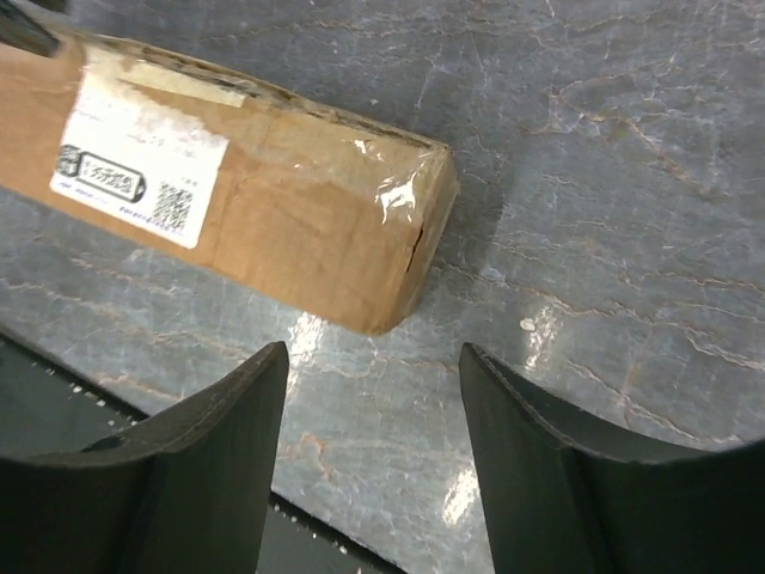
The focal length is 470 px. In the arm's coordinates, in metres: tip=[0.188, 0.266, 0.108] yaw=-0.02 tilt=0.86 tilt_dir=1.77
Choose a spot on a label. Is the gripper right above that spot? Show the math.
Label: pixel (139, 160)
Spot straight below the gripper: (420, 322)
Gap right in the image: about -0.103 m
Gap up in the image: about 0.071 m
Image right, in the arm's axes = (cos(yaw), sin(yaw)) = (cos(-0.02), sin(-0.02)) = (1.000, -0.020)
Image up, in the arm's axes = (-sin(yaw), cos(yaw)) = (0.020, 1.000)
Move = gap right * image right + gap up * image up = -0.103 * (1.000, -0.020) + 0.071 * (0.020, 1.000) = (-0.102, 0.073) m
Goal = tip + move = (0.188, 0.266) + (-0.102, 0.073) = (0.086, 0.339) m
Length of the move = sqrt((-0.102)^2 + 0.073^2) = 0.125 m
Lined up (within 0.02 m)? 0.125 >= 0.02, so no
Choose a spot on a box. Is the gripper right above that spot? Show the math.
Box: pixel (308, 202)
Spot straight below the gripper: (420, 322)
Gap right in the image: about -0.030 m
Gap up in the image: about 0.051 m
Image right, in the arm's axes = (cos(yaw), sin(yaw)) = (cos(-0.02), sin(-0.02)) = (1.000, -0.020)
Image up, in the arm's axes = (-sin(yaw), cos(yaw)) = (0.020, 1.000)
Move = gap right * image right + gap up * image up = -0.030 * (1.000, -0.020) + 0.051 * (0.020, 1.000) = (-0.029, 0.052) m
Goal = tip + move = (0.188, 0.266) + (-0.029, 0.052) = (0.159, 0.318) m
Length of the move = sqrt((-0.029)^2 + 0.052^2) = 0.060 m
Lined up (within 0.02 m)? 0.060 >= 0.02, so no
